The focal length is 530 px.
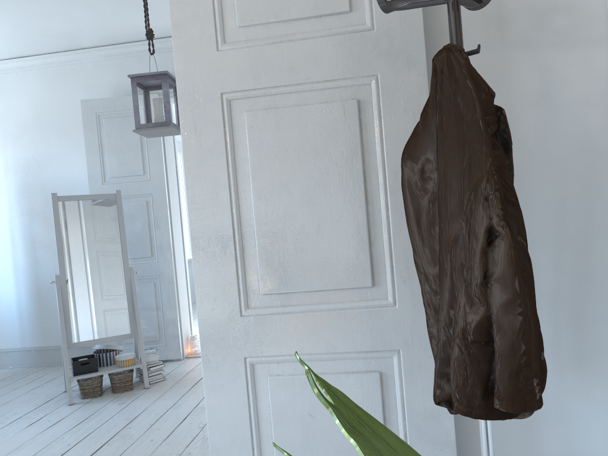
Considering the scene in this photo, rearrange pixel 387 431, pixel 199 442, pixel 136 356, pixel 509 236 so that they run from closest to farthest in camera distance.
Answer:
1. pixel 387 431
2. pixel 509 236
3. pixel 199 442
4. pixel 136 356

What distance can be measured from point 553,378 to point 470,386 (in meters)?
0.58

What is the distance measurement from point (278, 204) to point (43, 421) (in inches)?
111

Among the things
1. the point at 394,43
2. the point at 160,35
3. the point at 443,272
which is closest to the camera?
the point at 443,272

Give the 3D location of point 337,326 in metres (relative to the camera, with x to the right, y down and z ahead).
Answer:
(0.09, 0.24, 1.40)

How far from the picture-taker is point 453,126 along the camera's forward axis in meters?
1.00

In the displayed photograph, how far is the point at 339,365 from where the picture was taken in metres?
1.41

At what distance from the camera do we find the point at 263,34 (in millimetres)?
1401

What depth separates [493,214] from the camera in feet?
3.01

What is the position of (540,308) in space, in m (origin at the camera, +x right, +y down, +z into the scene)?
(0.63, 0.19, 1.41)

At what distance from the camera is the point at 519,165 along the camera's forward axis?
1.40 m

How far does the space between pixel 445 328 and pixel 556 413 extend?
25.2 inches

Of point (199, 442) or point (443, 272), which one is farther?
point (199, 442)

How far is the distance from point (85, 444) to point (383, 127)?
8.37 feet

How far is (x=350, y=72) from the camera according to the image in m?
1.37

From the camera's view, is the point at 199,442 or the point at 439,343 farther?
the point at 199,442

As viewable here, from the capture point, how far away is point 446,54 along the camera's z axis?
102 cm

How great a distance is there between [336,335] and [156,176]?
357 cm

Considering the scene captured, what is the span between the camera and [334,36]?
137 cm

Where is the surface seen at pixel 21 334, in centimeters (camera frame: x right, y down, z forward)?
(-264, 91, 493)

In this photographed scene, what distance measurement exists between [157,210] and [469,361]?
3999mm

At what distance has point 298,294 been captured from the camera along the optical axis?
4.64 ft

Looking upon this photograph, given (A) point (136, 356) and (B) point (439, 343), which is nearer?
(B) point (439, 343)
